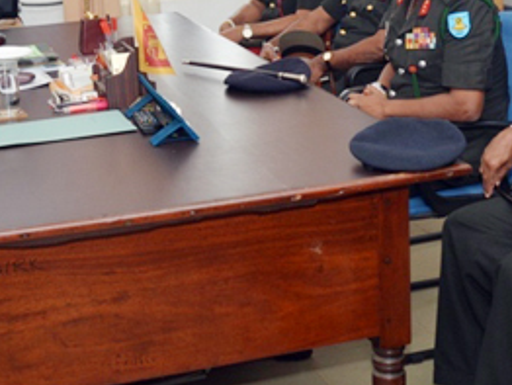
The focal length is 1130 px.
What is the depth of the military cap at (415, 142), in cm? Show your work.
Edges: (348, 145), (466, 145)
True size across the line of sight: about 25.0 cm
Size in the image = 466 - 348 = 118 px
Depth = focal length * true size / size in the image = 1130 * 25.0 / 118 = 239.4 cm
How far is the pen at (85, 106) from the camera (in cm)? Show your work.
Edges: (58, 112), (108, 102)
True size across the line of sight: about 13.5 cm
Size in the image = sqrt((108 - 58)^2 + (112 - 102)^2) = 51 px
Depth = focal length * true size / size in the image = 1130 * 13.5 / 51 = 299.1 cm
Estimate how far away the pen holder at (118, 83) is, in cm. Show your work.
Edges: (122, 41), (127, 108)
True size across the line of sight: about 17.7 cm
Size in the image = sqrt((127 - 122)^2 + (108 - 41)^2) = 67 px
Depth = focal length * true size / size in the image = 1130 * 17.7 / 67 = 298.5 cm
